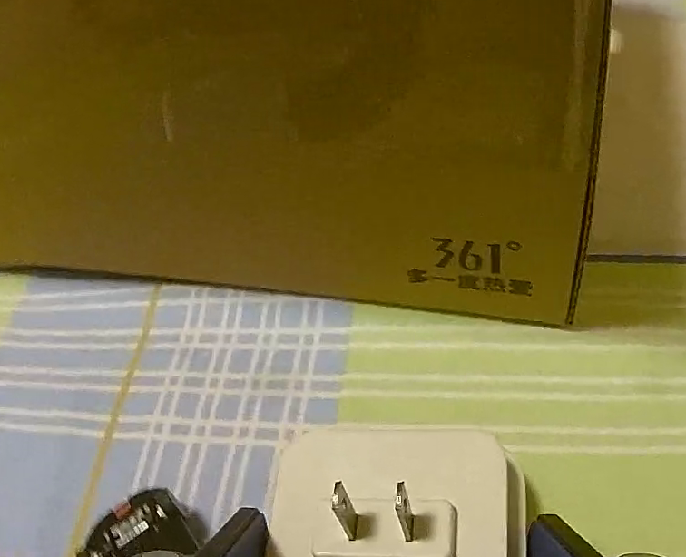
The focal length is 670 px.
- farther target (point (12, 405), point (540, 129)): Point (12, 405)
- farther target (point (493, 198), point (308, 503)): Point (493, 198)
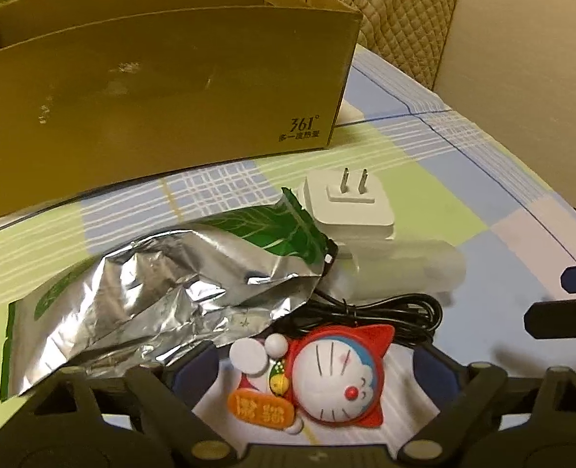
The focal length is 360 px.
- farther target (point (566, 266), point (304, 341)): Point (566, 266)
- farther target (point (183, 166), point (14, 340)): Point (183, 166)
